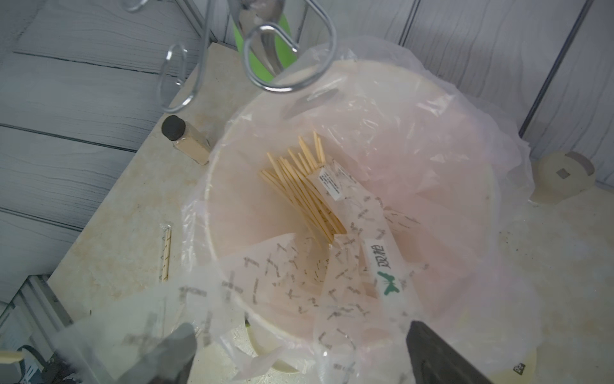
Q: Is the black cap near (173, 125)'s width under 1.3 in?
[a] Yes [b] No
A: b
Q: Depth estimate for the spice bottle near (188, 140), please.
[a] 11 in [b] 16 in
A: b
